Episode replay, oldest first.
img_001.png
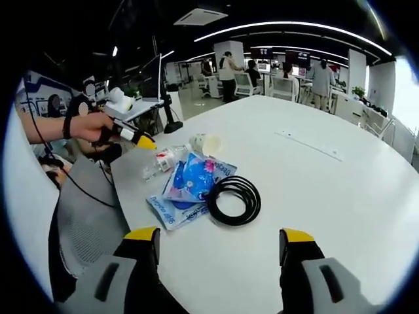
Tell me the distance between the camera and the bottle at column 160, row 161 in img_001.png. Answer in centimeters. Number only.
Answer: 36.3
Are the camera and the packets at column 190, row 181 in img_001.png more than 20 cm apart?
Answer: Yes.
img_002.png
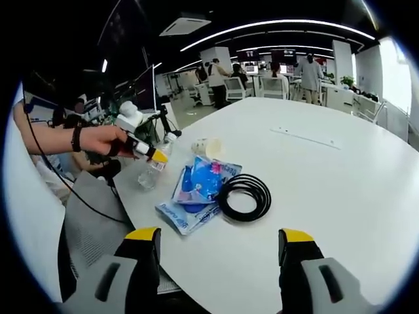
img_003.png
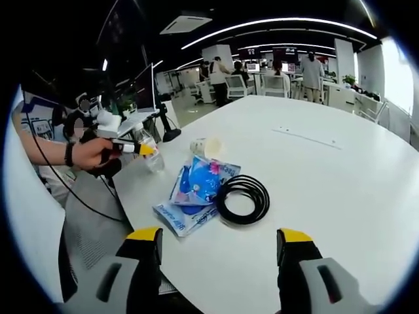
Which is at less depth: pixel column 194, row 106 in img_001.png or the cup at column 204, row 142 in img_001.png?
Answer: cup at column 204, row 142 in img_001.png
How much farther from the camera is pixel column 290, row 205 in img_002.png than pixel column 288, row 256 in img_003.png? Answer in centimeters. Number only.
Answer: 18.8
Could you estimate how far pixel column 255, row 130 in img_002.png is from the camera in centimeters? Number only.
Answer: 55.1
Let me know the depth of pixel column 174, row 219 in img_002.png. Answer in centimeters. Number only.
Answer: 25.9
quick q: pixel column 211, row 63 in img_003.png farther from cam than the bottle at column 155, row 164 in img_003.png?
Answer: Yes.
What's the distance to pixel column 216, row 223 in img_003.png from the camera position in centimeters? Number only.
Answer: 25.9
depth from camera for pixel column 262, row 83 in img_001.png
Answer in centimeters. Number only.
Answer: 288.2
